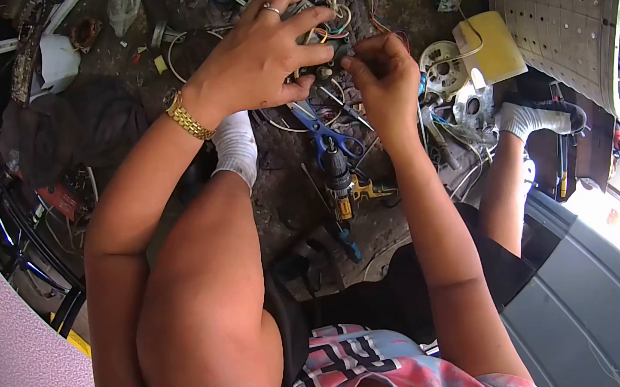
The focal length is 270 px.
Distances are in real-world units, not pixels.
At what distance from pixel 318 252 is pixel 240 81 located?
510 millimetres

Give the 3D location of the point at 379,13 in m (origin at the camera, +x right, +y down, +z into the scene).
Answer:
(0.129, -0.342, 0.409)

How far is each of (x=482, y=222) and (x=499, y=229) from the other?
0.151ft

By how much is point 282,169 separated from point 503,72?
485mm

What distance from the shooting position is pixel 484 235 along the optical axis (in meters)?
0.409

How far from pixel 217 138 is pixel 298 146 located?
0.162 meters

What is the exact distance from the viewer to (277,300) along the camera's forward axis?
26.1 centimetres

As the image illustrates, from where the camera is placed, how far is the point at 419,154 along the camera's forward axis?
0.264 meters

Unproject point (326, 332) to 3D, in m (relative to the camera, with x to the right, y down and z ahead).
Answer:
(0.021, 0.200, 0.342)

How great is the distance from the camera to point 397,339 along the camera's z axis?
0.266 metres

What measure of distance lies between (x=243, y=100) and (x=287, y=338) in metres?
0.231

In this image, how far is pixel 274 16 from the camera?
0.671 feet

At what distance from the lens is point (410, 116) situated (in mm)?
252

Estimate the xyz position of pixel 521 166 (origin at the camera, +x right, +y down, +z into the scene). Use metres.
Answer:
(0.457, -0.048, 0.441)

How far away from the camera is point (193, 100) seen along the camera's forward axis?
0.698ft

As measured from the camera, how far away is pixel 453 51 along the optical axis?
0.440 meters

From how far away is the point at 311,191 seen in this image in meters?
0.587

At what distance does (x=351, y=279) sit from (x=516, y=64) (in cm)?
70.4
